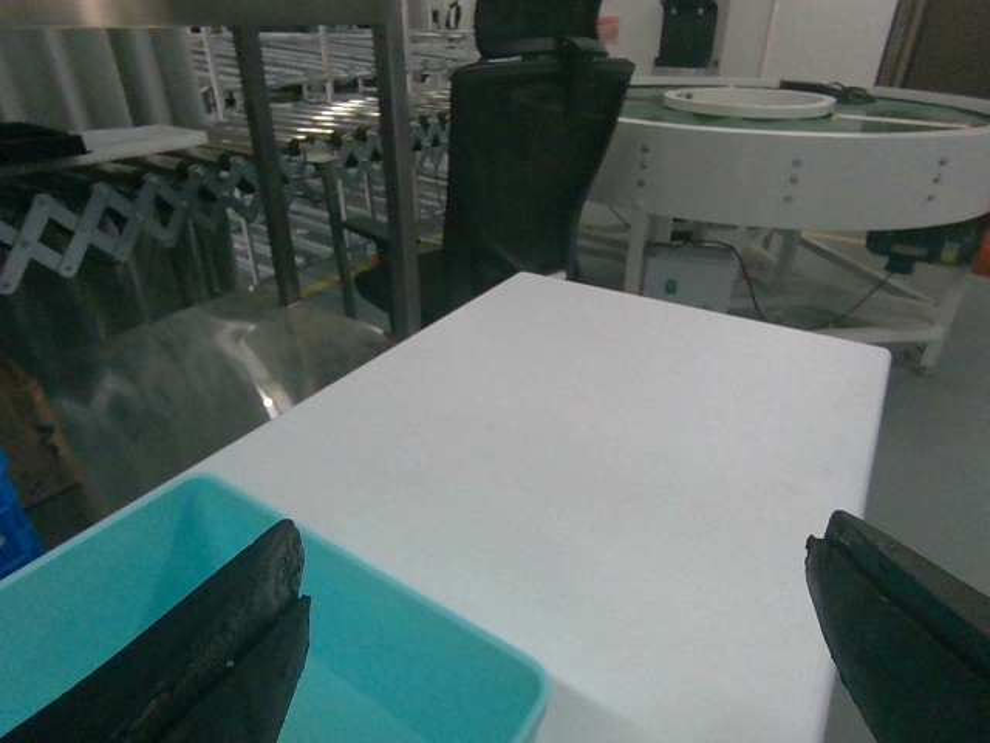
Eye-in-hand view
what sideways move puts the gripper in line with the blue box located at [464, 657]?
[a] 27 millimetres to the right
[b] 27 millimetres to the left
[b]
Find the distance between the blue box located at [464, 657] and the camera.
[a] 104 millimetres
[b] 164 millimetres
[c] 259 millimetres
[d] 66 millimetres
[c]
